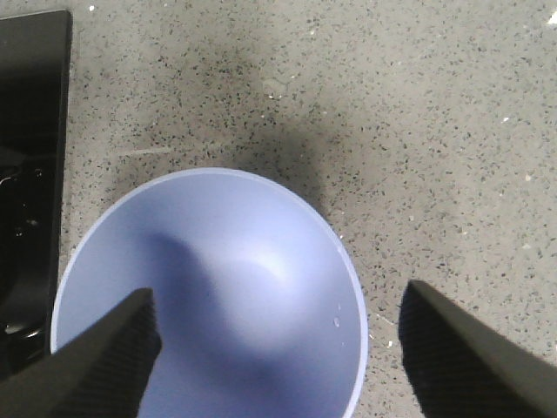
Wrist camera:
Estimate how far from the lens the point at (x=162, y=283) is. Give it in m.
It's about 0.259 metres away.
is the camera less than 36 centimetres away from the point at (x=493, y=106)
yes
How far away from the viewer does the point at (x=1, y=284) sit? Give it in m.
Roughly 0.289 metres from the viewpoint.
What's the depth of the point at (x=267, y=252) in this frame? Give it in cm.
Depth: 25.4 centimetres.
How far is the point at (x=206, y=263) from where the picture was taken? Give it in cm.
Depth: 26.4 centimetres.
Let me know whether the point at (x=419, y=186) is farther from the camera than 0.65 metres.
no
